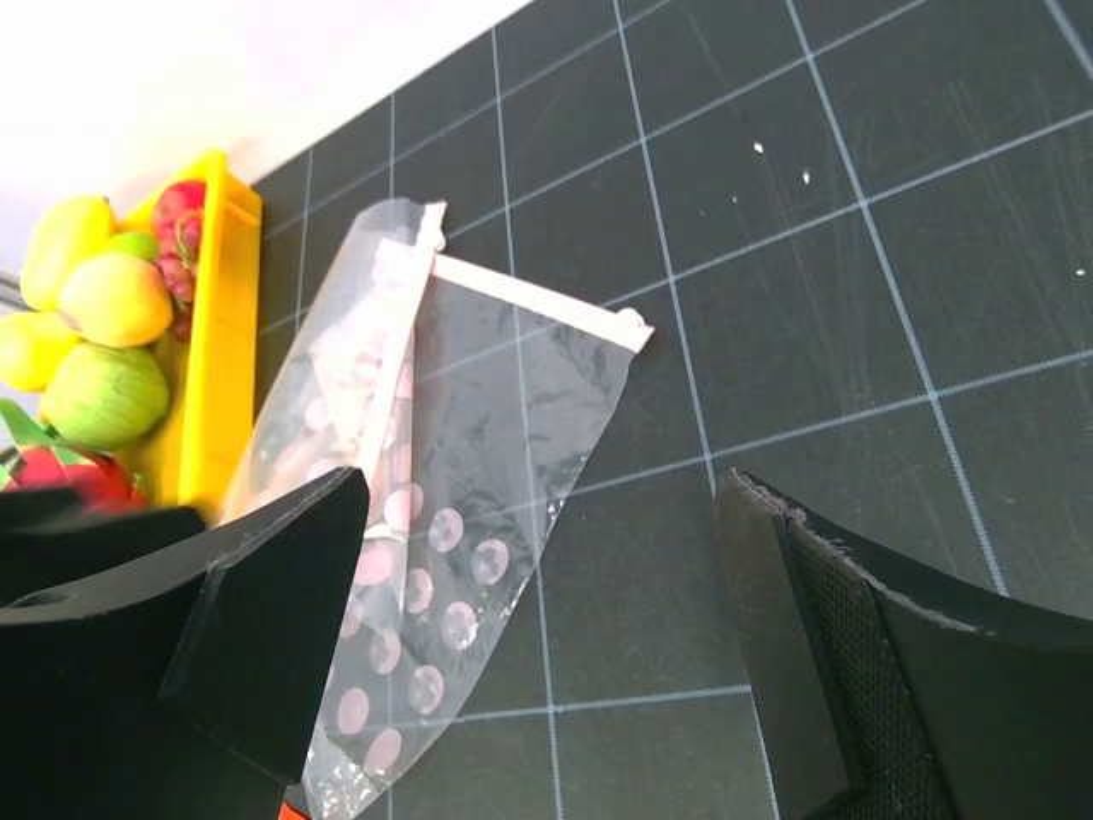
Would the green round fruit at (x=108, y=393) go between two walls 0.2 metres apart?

Yes.

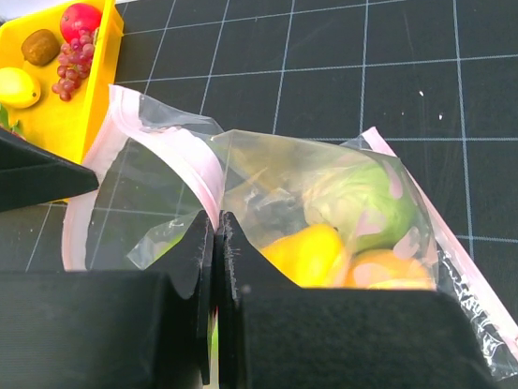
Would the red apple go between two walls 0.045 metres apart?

No.

